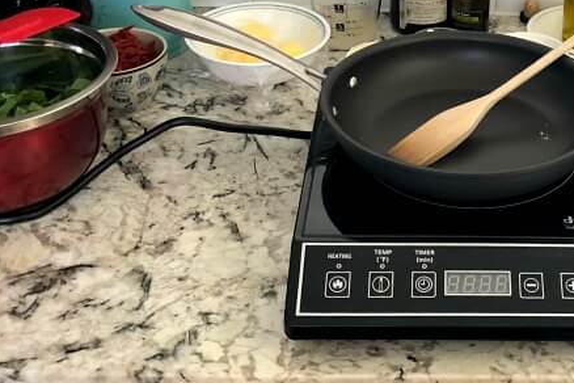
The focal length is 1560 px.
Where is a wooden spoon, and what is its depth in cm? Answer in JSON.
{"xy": [480, 108], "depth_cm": 151.8}
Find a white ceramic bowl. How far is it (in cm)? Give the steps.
Location: (281, 29)
Edges: (201, 59), (324, 20)
Size in pixels = √((324 - 201)² + (59 - 20)²) = 129 px
Real size ≈ 14.9 cm
Depth = focal length × real size / size in pixels = 1560 × 14.9 / 129 = 180.2 cm
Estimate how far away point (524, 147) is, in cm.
154.3
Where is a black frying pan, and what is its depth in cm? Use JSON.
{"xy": [437, 85], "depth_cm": 161.4}
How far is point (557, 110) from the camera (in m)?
1.58
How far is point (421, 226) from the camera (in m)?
1.44
